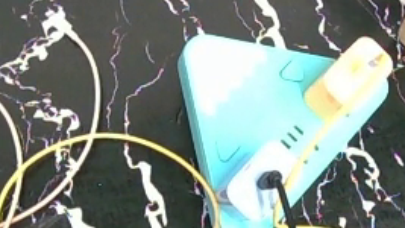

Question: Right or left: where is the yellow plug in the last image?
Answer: Right

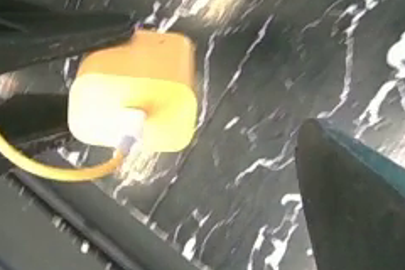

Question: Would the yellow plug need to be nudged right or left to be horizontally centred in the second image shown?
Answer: Right

